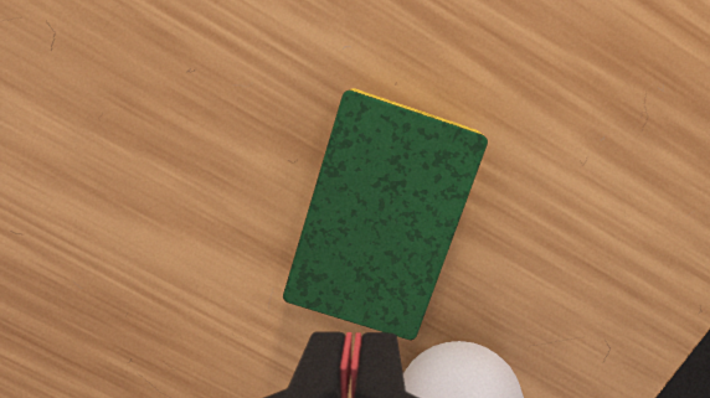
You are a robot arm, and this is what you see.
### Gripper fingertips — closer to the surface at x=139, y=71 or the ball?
That would be the ball.

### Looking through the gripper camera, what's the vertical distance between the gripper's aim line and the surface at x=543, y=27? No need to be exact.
Shift 3 inches up to line up.

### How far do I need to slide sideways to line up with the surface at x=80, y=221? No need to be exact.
About 5 inches left.

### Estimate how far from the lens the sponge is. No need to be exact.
Estimated at 11 inches.

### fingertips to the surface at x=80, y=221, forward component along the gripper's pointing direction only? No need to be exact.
That'd be 5 inches.

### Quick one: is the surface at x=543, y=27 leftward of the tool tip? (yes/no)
no

